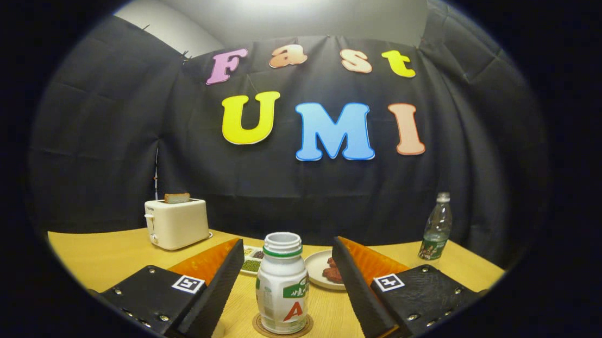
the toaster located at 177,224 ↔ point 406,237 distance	85.1 cm
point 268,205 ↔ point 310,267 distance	42.8 cm
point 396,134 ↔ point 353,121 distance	19.2 cm
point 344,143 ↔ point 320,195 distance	25.0 cm
